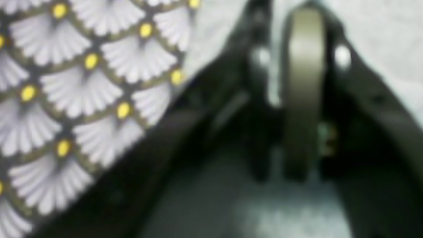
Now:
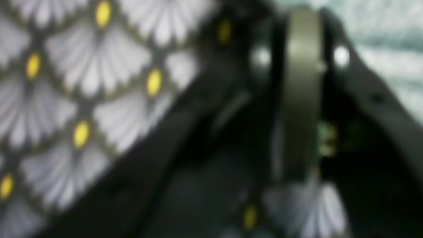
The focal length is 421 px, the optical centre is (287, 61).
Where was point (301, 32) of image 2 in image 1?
moved
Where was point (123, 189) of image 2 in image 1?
on the gripper
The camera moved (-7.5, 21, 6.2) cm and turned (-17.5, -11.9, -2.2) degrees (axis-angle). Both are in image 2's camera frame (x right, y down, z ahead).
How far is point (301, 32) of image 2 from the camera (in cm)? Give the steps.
Match in image 1: it moved, so can't triangulate
Depth by eye: about 9.8 cm
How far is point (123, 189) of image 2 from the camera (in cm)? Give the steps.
Match in image 1: it moves with the camera, so can't triangulate
Depth by eye: about 6.3 cm
